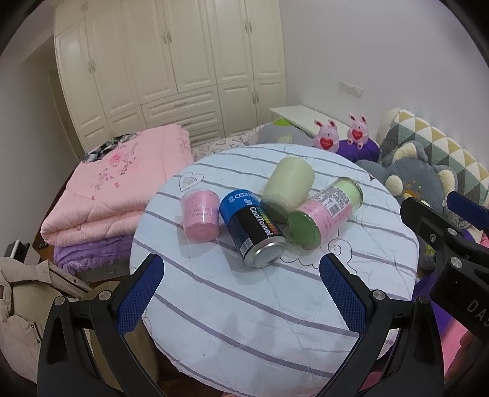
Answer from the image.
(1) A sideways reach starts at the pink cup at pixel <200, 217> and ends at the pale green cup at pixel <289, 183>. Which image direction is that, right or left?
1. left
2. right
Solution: 2
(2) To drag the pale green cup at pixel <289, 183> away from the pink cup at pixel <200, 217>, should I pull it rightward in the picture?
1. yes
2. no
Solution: 1
